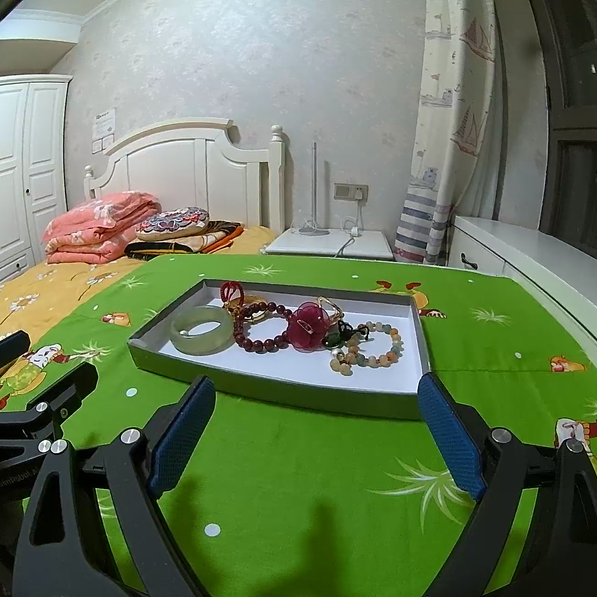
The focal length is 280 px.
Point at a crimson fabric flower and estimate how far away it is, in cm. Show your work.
Position in the image: (309, 324)
Edges: (298, 348), (317, 304)
Apparent size = √((317 - 298)² + (348 - 304)²) = 48 px
Real size ≈ 4.9 cm
Depth = focal length × real size / apparent size = 280 × 4.9 / 48 = 28.6 cm
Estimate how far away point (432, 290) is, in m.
0.434
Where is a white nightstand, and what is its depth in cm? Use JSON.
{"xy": [370, 245], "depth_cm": 119.6}
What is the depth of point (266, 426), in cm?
20.7
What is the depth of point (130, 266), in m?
1.039
